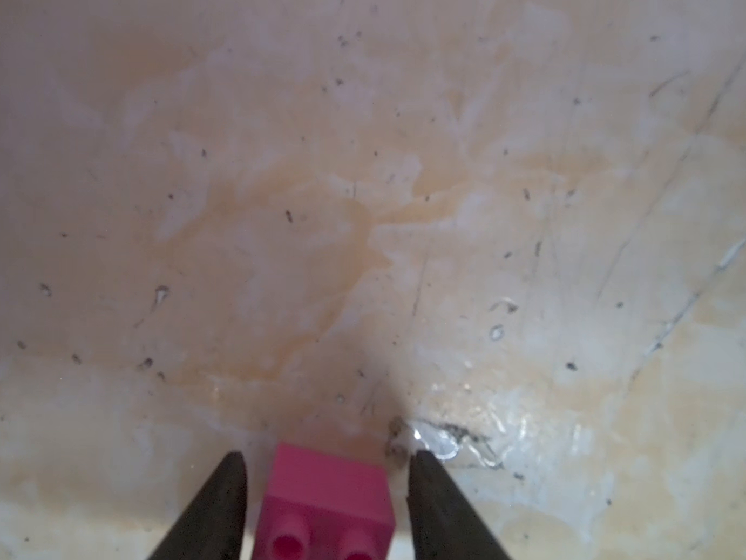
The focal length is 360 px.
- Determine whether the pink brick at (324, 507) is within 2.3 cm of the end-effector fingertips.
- Yes
